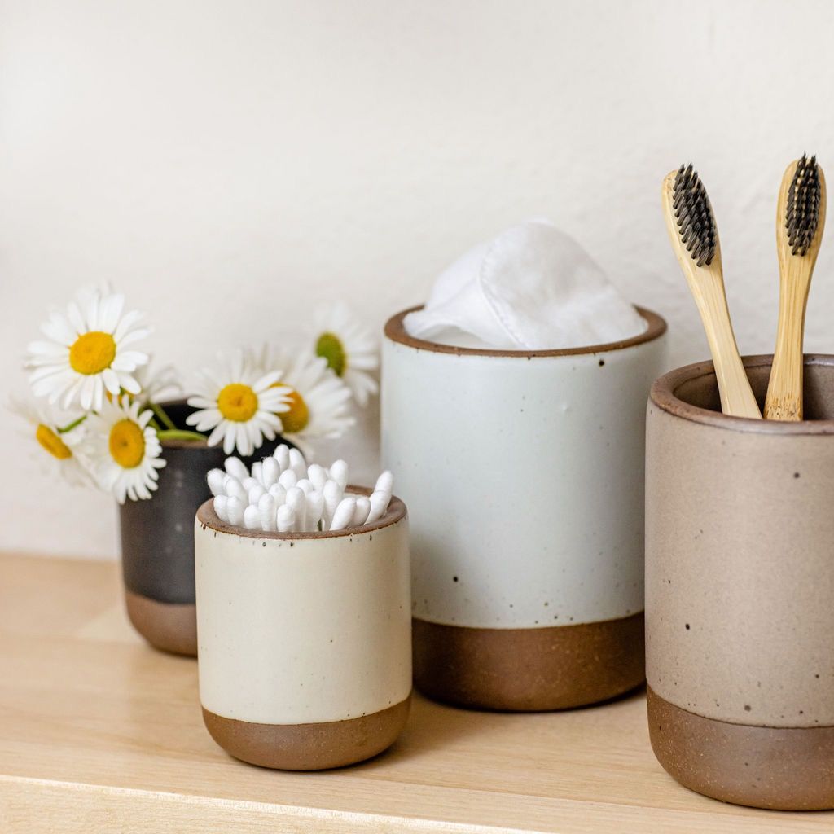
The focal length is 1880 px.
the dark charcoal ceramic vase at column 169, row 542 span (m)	0.08
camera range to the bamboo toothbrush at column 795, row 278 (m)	0.52
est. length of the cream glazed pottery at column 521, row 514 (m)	0.11
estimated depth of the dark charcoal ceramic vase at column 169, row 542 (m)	0.62
